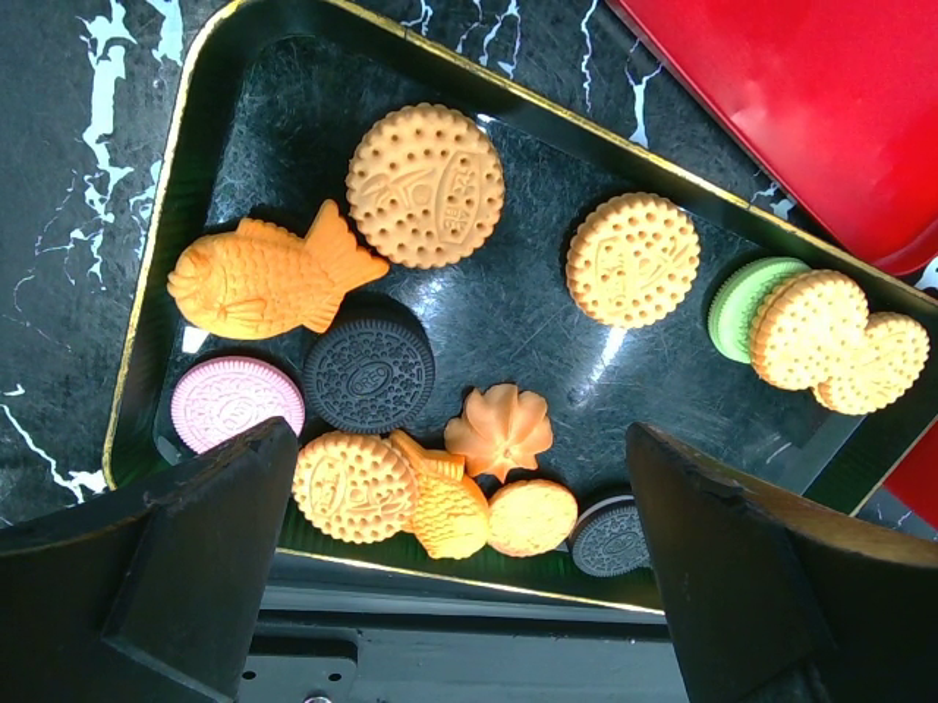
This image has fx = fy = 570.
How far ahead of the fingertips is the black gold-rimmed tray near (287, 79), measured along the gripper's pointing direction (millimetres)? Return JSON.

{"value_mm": 84}

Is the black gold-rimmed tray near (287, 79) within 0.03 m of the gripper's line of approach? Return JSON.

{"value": false}

